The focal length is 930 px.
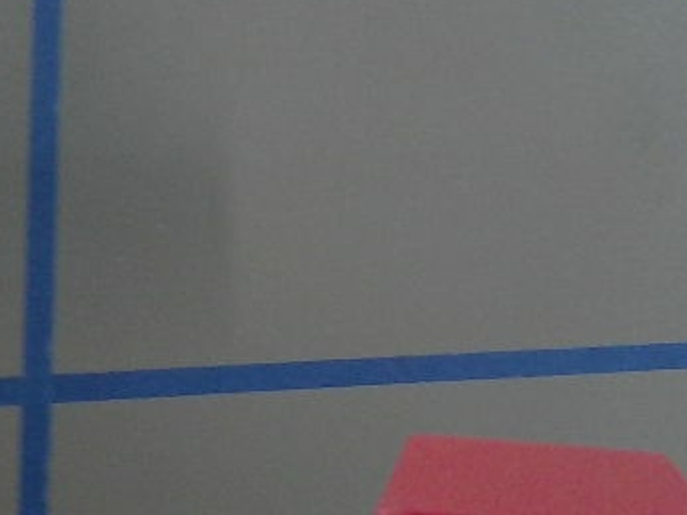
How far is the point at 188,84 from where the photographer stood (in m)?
0.347

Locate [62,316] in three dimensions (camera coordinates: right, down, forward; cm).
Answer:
(-9.7, 2.0, 34.0)

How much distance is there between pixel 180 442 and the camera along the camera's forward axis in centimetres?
33.6

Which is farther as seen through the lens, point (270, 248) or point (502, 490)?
point (270, 248)

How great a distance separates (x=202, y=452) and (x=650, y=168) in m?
0.195

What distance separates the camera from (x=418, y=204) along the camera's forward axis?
1.127ft

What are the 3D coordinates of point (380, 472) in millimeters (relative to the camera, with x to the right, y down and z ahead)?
(13, 77, 335)

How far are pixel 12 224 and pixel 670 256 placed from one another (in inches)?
9.43

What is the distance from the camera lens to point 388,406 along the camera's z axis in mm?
337

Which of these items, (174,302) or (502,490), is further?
(174,302)

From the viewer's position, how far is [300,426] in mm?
337

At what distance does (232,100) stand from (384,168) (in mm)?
61

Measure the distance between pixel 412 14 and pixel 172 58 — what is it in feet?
0.296

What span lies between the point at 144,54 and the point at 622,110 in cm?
18.0

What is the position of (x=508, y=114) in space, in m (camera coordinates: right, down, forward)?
(0.062, -0.054, 0.347)

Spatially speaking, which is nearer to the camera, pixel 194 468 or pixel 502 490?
pixel 502 490

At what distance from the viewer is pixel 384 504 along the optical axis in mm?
131

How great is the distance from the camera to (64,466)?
1.100ft

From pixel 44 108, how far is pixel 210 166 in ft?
0.203

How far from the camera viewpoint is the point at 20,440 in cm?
33.6

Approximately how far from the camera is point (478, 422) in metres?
0.337
